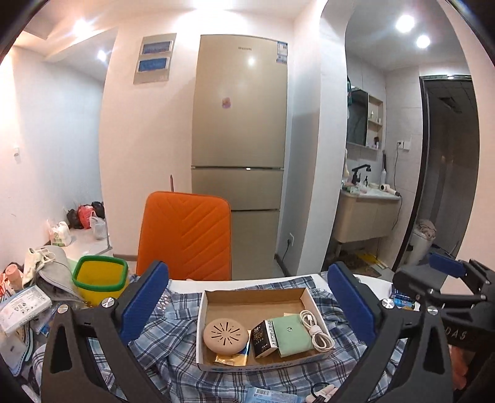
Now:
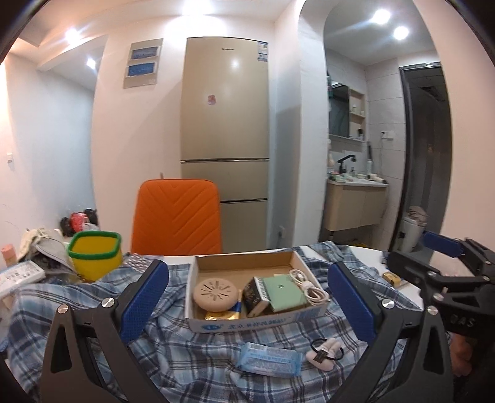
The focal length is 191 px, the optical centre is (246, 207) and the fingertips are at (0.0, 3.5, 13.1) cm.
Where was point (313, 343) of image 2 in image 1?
[314, 387]
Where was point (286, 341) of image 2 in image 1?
[289, 383]
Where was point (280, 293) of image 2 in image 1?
[288, 336]
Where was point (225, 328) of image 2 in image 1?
[233, 370]
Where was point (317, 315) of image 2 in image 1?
[321, 358]
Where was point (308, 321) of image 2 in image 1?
[312, 364]
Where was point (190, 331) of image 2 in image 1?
[200, 370]
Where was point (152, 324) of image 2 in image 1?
[164, 364]
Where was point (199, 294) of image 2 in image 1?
[209, 336]
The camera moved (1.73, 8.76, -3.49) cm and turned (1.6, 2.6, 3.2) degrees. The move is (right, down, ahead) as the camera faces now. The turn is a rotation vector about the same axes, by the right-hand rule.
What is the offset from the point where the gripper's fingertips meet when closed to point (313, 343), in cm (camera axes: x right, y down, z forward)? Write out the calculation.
Same point in image 1: (314, 387)
Lens distortion: too large to triangulate
Depth by eye ≈ 22.7 cm
Right of the camera ≈ 10.5 cm
Down from the camera ≈ 21.3 cm
From the fingertips = (right, down, depth) - fingertips = (10.5, 21.3, 22.7) - (0.0, 3.5, 13.1) = (10.5, 17.8, 9.6) cm
Between the fingers? no
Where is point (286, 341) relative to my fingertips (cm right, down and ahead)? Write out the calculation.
Same point in image 1: (289, 383)
Lens distortion: too large to triangulate
Depth by eye ≈ 24.2 cm
Right of the camera ≈ 6.2 cm
Down from the camera ≈ 21.2 cm
From the fingertips = (right, down, depth) - fingertips = (6.2, 21.2, 24.2) - (0.0, 3.5, 13.1) = (6.2, 17.7, 11.1) cm
Between the fingers? no
